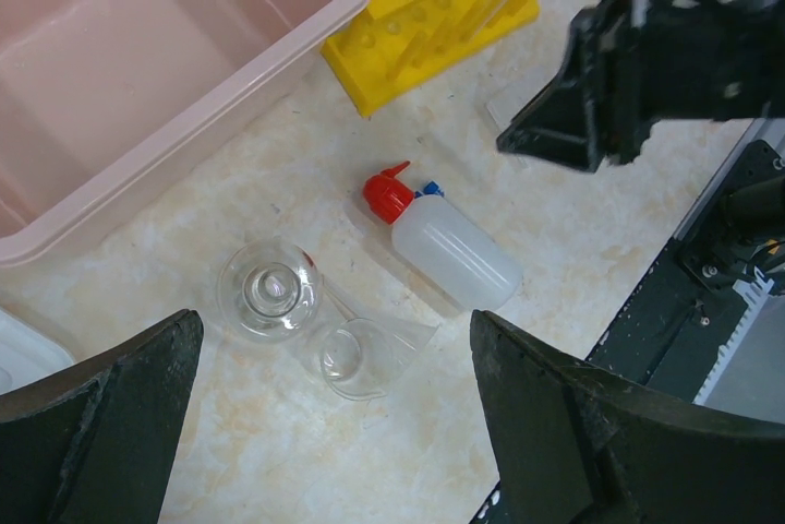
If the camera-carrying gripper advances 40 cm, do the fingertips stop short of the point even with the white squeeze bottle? No
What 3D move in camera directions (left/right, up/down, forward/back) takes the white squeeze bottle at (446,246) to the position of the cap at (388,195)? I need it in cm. 4.7 cm to the left / 4.1 cm up / 0.3 cm forward
